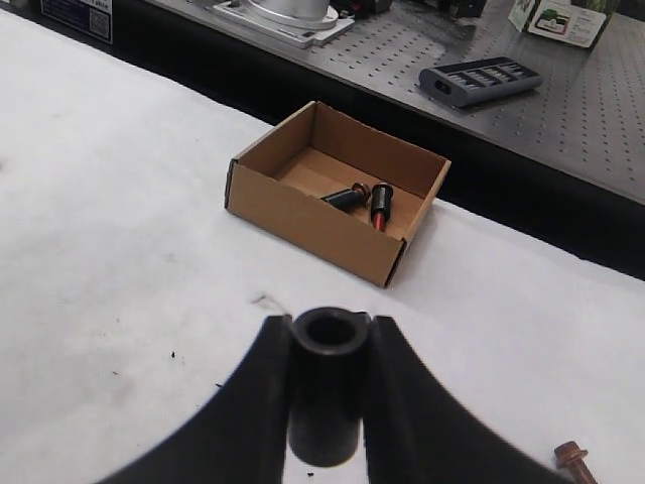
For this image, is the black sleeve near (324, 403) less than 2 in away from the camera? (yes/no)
No.

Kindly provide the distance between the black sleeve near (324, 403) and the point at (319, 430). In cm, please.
0.8 cm.

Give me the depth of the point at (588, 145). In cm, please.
56.7 cm.

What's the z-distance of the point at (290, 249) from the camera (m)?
0.396 m.

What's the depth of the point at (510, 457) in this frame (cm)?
6.8 cm.

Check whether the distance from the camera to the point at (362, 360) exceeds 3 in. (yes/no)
Yes.

